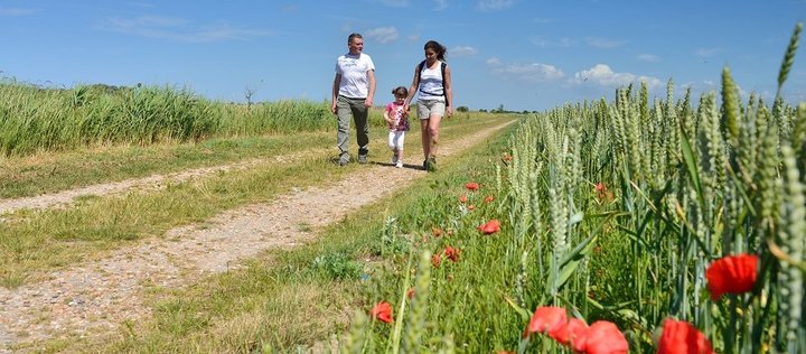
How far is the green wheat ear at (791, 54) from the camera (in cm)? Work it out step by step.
Edges: (801, 21), (776, 96)
Real size: about 11.0 cm
Apparent size = sqrt((801 - 776)^2 + (96 - 21)^2) = 79 px
Focal length: about 640 px
Distance from the camera = focal length * real size / apparent size = 640 * 11.0 / 79 = 89.1 cm
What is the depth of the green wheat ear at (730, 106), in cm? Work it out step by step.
Edges: (729, 66), (732, 145)
Real size: about 11.6 cm
Apparent size = sqrt((732 - 729)^2 + (145 - 66)^2) = 79 px
Distance from the camera = focal length * real size / apparent size = 640 * 11.6 / 79 = 94.0 cm
